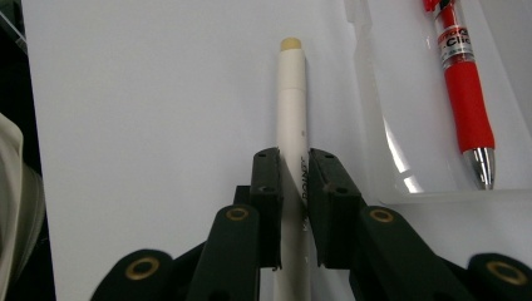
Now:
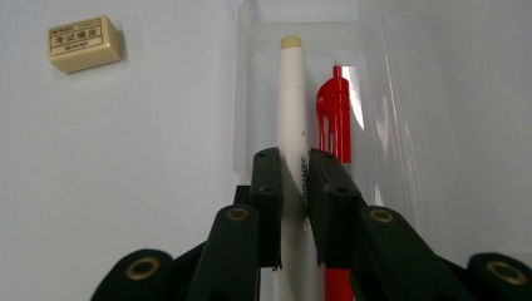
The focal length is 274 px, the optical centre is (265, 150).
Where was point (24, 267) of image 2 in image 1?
[154, 100]
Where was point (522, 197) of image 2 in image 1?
out of view
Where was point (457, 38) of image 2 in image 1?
out of view
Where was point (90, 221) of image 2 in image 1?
[210, 61]
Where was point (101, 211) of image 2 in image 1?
[218, 53]
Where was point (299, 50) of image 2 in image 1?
moved
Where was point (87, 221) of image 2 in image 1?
[207, 62]
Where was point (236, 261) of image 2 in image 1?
on the gripper
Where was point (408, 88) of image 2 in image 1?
out of view
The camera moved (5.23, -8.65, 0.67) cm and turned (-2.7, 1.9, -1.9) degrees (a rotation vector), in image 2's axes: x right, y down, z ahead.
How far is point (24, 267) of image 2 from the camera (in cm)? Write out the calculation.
In image 1: (154, 100)
Lens distortion: small
Without the rotation = (154, 100) rotated by (2.7, -1.9, 1.9) degrees = (144, 82)
Parallax in y = 82 - 267 = -185 px
Pixels from centre = 82 - 150 = -68 px
Depth = (focal length × move down - pixels from centre × move ahead) / parallax = (274 × (-8.65) - (-68) × 0.67) / (-185) = (-2370.1 - (-45.56)) / (-185) = -2324.54 / (-185) = 12.6 cm
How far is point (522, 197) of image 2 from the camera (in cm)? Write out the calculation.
In image 1: out of view, so can't triangulate
Depth ≈ 12.7 cm
